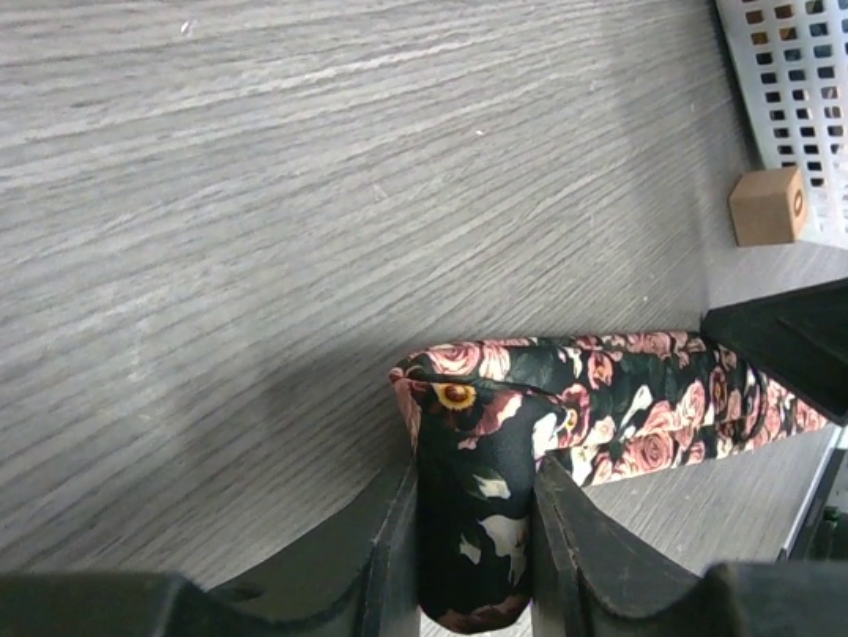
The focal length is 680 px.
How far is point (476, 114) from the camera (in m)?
0.194
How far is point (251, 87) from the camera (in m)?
0.138
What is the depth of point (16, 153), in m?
0.106
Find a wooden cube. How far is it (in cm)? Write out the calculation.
Pixel: (769, 204)
Opposite edges: (763, 170), (774, 243)
Apparent size = √((774 - 763)² + (243 - 170)²) = 74 px
True size ≈ 3.9 cm
Depth = focal length × true size / apparent size = 680 × 3.9 / 74 = 35.8 cm
